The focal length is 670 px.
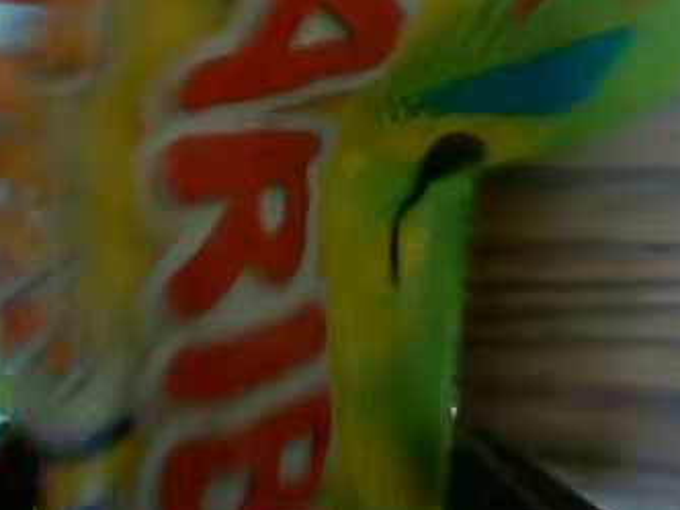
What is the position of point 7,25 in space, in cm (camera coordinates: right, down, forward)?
(-4.2, -2.9, 7.8)

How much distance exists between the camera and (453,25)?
0.08 metres

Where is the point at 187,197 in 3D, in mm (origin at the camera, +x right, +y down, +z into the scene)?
(-18, -7, 76)

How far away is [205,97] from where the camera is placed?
3.00 inches

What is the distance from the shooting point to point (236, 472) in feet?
0.27

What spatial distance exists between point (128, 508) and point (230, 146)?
0.152ft

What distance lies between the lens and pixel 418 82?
3.08 inches

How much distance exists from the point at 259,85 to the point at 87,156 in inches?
0.92

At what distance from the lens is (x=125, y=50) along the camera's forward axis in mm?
76

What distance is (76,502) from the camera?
7.6 cm

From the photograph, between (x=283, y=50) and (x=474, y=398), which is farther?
(x=474, y=398)

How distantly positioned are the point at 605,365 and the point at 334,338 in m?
0.04

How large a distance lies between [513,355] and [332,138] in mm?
42

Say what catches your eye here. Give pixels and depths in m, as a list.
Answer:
- bag (265, 261): 0.078 m

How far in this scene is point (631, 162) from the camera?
8.9cm

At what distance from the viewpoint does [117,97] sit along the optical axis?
0.08m
